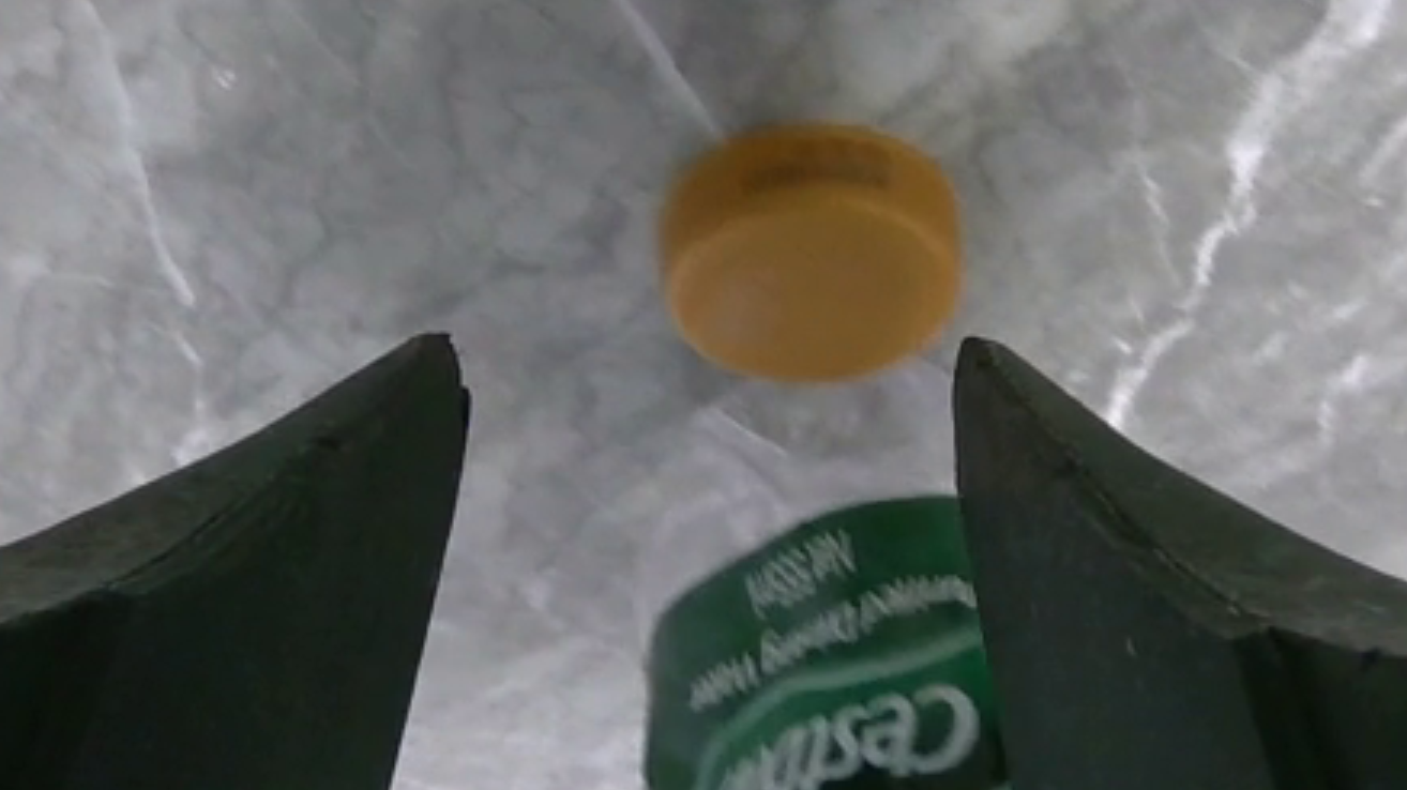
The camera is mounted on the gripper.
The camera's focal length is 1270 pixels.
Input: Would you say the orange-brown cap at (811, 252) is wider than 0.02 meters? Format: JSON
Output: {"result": true}
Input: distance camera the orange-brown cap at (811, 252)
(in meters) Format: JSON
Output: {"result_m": 0.161}
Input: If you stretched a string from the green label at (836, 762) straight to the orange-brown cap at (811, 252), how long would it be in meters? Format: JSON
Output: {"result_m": 0.060}
